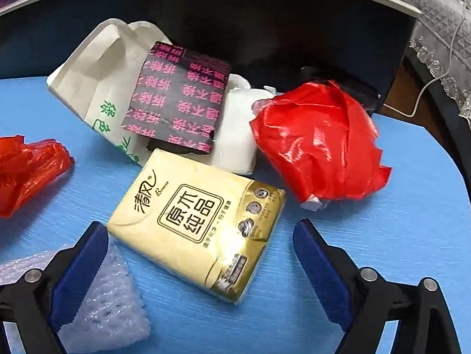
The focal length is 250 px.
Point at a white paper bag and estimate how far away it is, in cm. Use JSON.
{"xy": [95, 82], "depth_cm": 13.9}
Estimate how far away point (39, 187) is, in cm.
13.1
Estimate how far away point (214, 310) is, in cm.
10.2
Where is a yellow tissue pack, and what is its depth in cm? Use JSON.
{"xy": [196, 221], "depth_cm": 10.2}
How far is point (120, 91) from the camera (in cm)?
14.9
